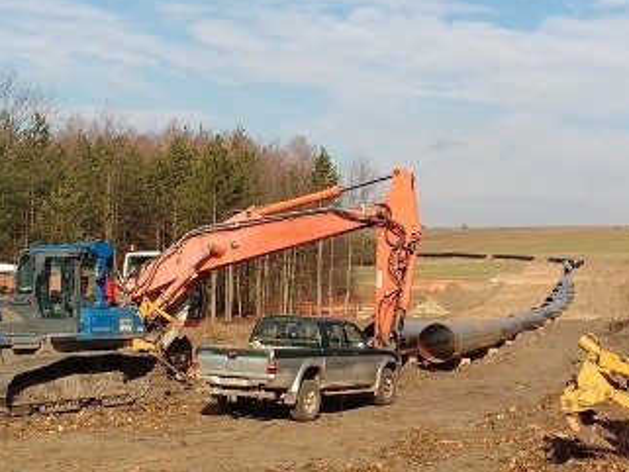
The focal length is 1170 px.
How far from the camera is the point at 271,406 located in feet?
64.4

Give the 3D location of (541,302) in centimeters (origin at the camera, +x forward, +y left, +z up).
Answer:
(4598, -900, -264)

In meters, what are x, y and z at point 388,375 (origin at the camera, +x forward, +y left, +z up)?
(20.27, -1.30, -2.42)

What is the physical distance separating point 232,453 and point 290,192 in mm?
35742

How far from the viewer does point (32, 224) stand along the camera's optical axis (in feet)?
145

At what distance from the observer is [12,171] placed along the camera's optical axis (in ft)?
143

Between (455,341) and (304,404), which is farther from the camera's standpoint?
(455,341)

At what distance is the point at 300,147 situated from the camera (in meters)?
70.7

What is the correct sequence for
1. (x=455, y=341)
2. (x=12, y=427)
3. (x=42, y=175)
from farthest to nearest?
1. (x=42, y=175)
2. (x=455, y=341)
3. (x=12, y=427)

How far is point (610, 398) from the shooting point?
12368 millimetres

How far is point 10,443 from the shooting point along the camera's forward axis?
1576cm

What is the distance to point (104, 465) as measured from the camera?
46.3 feet

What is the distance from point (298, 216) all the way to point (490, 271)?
2062 inches

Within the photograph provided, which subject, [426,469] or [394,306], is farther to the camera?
[394,306]

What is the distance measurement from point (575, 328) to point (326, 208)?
55.4 feet

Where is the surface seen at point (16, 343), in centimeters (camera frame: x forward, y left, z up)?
(1846, 461, -168)

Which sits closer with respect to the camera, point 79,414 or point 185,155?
point 79,414

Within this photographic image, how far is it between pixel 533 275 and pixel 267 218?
113 feet

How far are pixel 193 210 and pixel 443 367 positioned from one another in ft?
67.9

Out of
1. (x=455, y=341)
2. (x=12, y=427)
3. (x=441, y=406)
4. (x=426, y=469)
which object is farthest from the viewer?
(x=455, y=341)

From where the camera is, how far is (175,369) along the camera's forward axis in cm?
2044

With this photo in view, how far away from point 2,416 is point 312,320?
16.4ft

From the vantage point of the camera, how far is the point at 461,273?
7041cm
